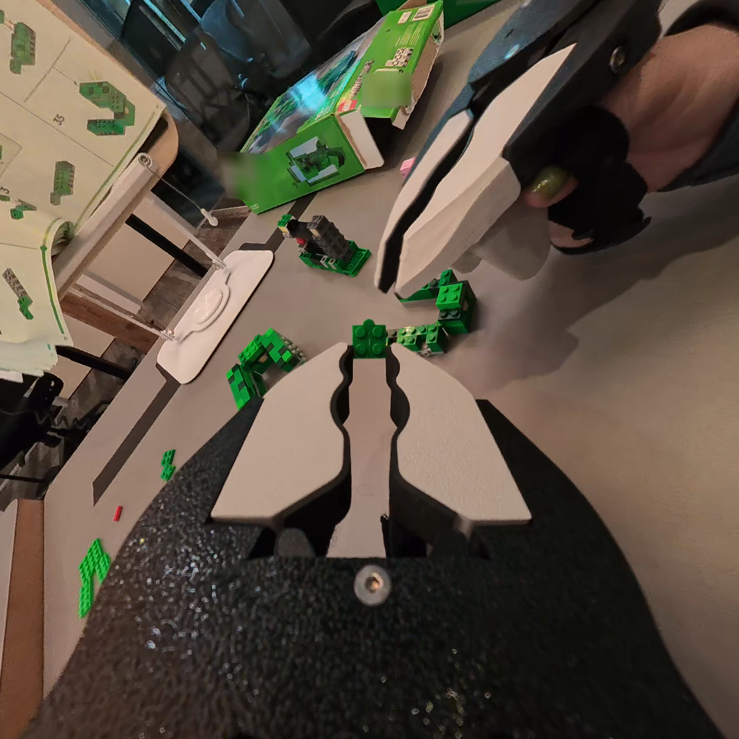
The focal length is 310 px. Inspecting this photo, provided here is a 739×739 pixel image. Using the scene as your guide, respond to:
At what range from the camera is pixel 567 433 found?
16.4cm

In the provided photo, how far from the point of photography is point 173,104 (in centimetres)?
294.4

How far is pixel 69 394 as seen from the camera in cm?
309.2

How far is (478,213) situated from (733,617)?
0.562ft

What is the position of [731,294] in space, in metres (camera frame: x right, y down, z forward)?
(0.179, -0.037, 0.153)

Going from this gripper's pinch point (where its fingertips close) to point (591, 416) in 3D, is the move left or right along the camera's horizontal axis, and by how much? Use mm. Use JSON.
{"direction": "right", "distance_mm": 115}

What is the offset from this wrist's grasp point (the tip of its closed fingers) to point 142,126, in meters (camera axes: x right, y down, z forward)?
(-0.259, -0.268, 0.209)

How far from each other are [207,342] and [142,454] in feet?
0.532

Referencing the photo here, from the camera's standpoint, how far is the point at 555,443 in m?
0.164

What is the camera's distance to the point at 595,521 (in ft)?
0.206

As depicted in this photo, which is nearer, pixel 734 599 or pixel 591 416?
pixel 734 599

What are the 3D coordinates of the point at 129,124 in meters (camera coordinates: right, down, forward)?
(-0.269, -0.274, 0.347)

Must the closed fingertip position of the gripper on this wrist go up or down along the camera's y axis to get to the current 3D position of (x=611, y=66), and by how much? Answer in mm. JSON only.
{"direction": "up", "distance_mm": 80}

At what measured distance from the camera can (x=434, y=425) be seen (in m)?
0.086

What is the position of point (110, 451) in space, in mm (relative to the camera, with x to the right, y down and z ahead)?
(-376, 118, 449)

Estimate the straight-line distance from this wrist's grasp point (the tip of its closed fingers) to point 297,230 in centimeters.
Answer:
25.3

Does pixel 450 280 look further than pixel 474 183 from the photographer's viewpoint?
Yes

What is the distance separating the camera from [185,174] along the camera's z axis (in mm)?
3212

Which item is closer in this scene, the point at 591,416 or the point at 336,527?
the point at 591,416

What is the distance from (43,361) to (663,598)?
1.666 feet

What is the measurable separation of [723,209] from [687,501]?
0.535 ft

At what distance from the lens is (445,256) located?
117 millimetres

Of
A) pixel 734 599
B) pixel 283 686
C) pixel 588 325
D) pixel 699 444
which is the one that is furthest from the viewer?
pixel 588 325

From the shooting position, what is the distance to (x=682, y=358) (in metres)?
0.152

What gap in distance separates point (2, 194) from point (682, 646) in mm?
545

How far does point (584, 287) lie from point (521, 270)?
92 millimetres

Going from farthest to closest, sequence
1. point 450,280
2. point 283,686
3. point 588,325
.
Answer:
point 450,280, point 588,325, point 283,686
